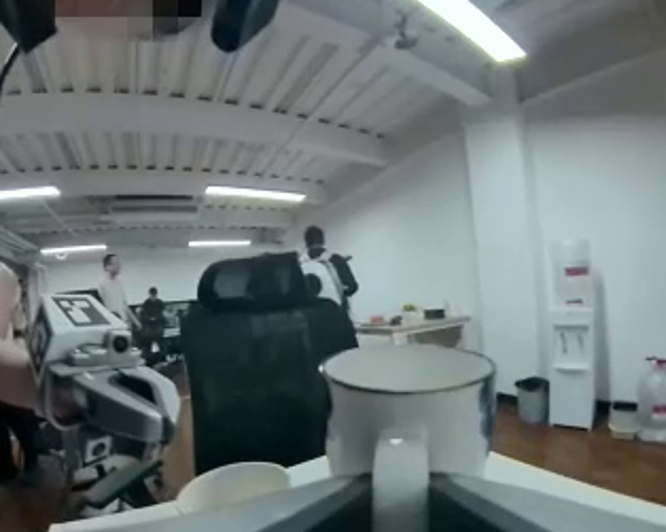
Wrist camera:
### What distance separates the surface at x=527, y=109 from the camera?
Approximately 7 ft.

### I wonder if the dark chair at x=253, y=350 is further away from the camera than the surface at x=285, y=45. (Y/N)
N.

### how far away is the surface at x=656, y=465 from the camera in this shot
Maybe 3 ft.

### Depth of the surface at x=136, y=259 minus depth of the surface at x=431, y=278?
The gap is 5 ft.

### From where the camera stands, is the surface at x=382, y=257 or the surface at x=647, y=308 closer?
The surface at x=647, y=308, by the look of it.

### The dark chair at x=253, y=350 and the surface at x=431, y=278: distance?
My estimate is 8 ft.

